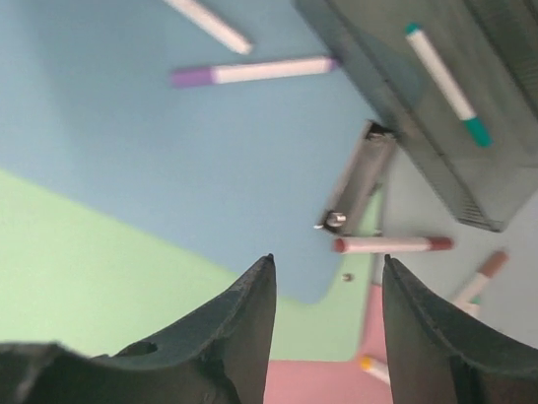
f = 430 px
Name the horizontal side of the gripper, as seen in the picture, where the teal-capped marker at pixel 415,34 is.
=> right
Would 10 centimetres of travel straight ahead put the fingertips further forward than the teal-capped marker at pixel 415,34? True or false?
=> false
